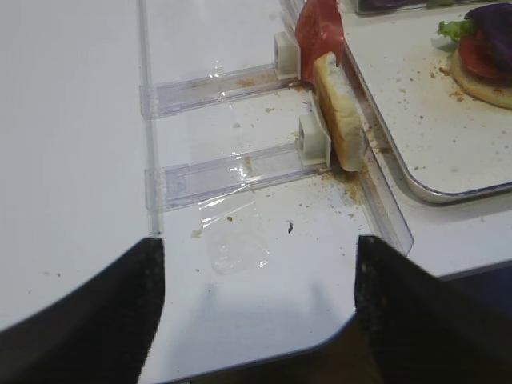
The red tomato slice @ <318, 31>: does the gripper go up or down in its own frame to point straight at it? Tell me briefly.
The gripper should go up.

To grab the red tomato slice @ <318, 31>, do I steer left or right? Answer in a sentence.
With respect to the fingers, the red tomato slice @ <318, 31> is located on the right.

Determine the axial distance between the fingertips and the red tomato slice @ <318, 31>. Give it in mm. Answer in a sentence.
Ignoring sideways offset, the red tomato slice @ <318, 31> is ahead of the fingertips along the approach axis by 250 millimetres.

